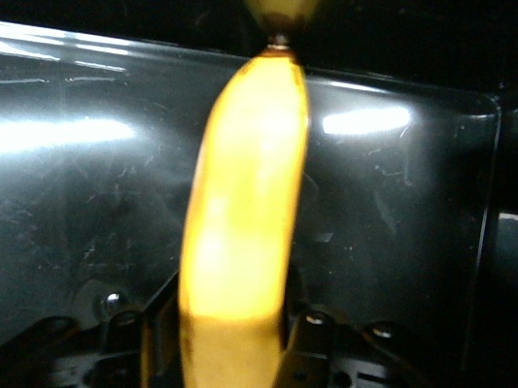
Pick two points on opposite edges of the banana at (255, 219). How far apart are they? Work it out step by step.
Physical size ≈ 3.5 cm
Edges: (188, 212), (293, 224)
Size in pixels = √((293 - 188)² + (224 - 212)²) = 106 px
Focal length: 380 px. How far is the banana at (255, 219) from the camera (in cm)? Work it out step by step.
Distance = focal length × physical size / size in pixels = 380 × 3.5 / 106 = 12.5 cm
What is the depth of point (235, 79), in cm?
13.3
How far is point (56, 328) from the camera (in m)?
0.108
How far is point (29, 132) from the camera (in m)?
0.153
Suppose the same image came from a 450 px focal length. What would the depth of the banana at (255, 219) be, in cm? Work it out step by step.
Distance = focal length × physical size / size in pixels = 450 × 3.5 / 106 = 14.9 cm
